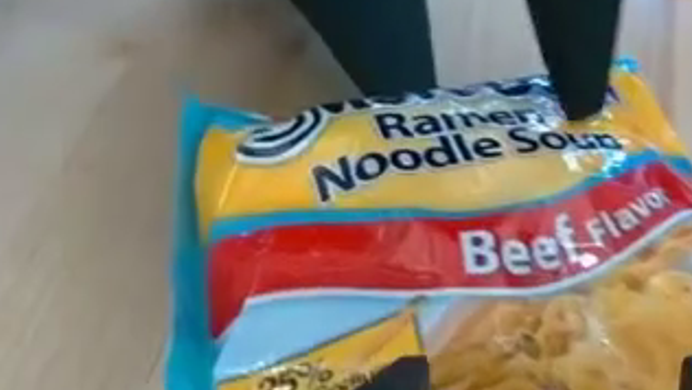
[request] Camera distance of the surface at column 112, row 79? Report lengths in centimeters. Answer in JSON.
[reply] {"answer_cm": 22.8}
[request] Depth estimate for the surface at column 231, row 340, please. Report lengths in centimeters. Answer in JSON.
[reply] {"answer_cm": 13.3}
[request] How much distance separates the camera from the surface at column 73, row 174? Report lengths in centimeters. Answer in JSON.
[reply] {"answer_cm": 20.8}
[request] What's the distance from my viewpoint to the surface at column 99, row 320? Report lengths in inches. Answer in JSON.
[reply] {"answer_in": 7.1}
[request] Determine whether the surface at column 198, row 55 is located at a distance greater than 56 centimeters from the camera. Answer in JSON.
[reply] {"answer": false}
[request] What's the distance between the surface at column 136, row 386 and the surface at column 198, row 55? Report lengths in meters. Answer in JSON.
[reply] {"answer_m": 0.107}
